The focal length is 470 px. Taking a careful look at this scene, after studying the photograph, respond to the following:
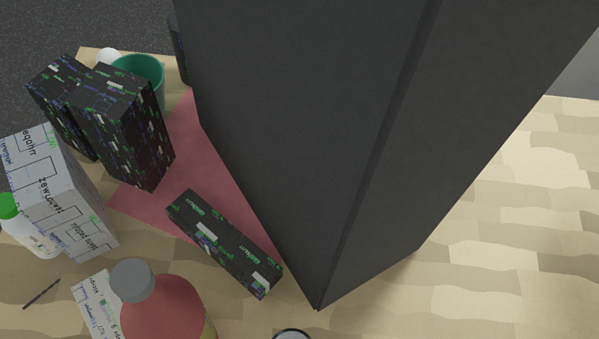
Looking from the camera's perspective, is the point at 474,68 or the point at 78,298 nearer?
the point at 474,68

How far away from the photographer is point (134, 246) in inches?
26.47

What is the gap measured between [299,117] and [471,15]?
176 millimetres

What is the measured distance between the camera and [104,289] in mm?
601

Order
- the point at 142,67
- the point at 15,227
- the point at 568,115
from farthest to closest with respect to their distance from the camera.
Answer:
the point at 568,115
the point at 142,67
the point at 15,227

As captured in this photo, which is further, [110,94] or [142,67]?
[142,67]

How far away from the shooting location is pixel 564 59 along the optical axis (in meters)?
0.332

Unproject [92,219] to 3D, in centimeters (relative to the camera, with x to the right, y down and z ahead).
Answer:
(-25.6, 6.1, 58.1)

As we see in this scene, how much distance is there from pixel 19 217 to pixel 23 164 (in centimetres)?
7.9

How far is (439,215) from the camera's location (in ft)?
1.822

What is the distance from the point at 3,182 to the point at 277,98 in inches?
67.53

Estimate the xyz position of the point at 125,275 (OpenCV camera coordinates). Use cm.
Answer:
(-13.0, 7.9, 35.1)

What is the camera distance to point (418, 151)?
1.033 feet

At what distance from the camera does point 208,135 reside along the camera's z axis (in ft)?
2.472

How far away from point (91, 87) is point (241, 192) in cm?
25.9

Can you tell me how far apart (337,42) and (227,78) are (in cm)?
25.8

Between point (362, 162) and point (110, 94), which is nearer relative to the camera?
point (362, 162)

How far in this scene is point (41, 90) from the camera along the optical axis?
0.626 m

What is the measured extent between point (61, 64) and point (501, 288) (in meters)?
0.693

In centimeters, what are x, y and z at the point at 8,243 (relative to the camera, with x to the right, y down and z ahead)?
(-41.1, 10.4, 66.4)

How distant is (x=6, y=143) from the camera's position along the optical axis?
0.536 metres

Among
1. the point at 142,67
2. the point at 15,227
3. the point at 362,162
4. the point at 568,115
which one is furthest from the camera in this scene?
the point at 568,115

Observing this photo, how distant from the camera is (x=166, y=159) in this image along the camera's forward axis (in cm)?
71.3
